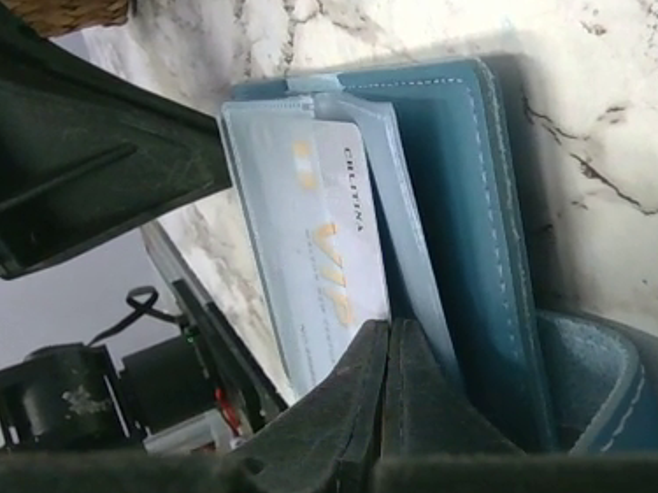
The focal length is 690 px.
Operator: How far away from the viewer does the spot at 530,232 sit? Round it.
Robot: It's 11 centimeters away.
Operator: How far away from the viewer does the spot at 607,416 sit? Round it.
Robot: It's 9 centimeters away.
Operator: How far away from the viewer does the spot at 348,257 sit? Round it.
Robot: It's 15 centimeters away.
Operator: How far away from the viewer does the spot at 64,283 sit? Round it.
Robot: It's 78 centimeters away.
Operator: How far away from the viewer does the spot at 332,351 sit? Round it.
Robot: It's 19 centimeters away.
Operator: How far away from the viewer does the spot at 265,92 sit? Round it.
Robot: It's 21 centimeters away.
